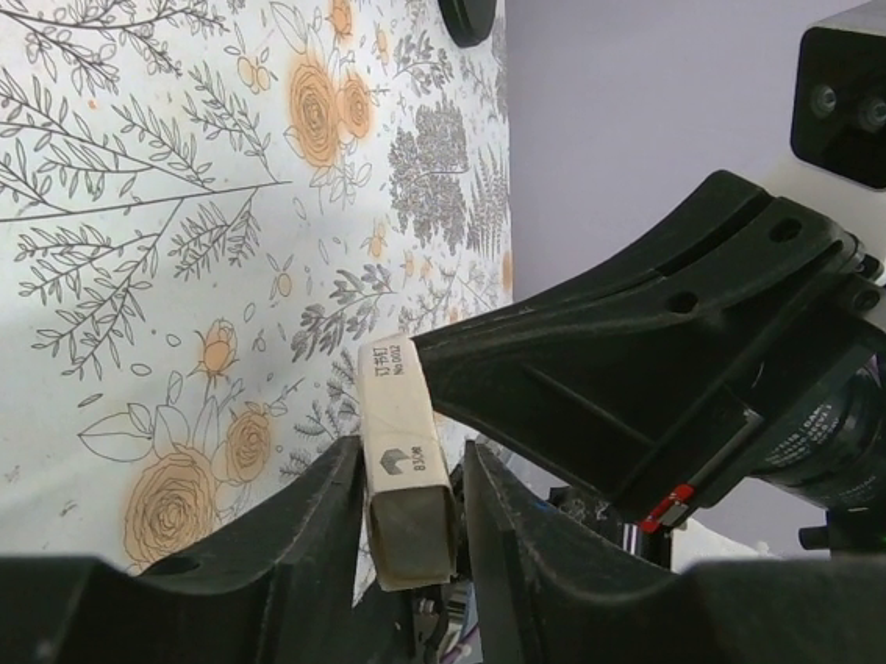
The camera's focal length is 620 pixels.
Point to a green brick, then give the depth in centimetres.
I can't find the green brick in this picture.
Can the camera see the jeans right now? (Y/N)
N
